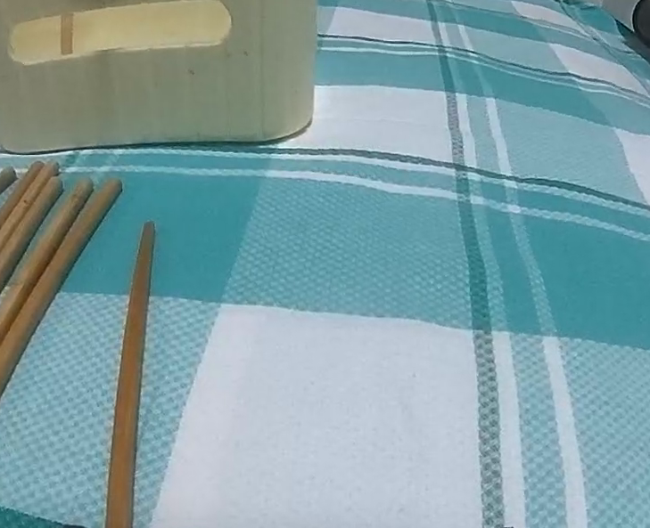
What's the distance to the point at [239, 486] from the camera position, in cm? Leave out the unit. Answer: 11.7
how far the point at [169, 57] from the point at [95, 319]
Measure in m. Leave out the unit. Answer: 0.116
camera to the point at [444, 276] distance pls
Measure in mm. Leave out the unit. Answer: 177
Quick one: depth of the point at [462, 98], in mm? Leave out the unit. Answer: 291
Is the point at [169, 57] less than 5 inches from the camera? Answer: no
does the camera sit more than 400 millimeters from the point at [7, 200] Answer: no
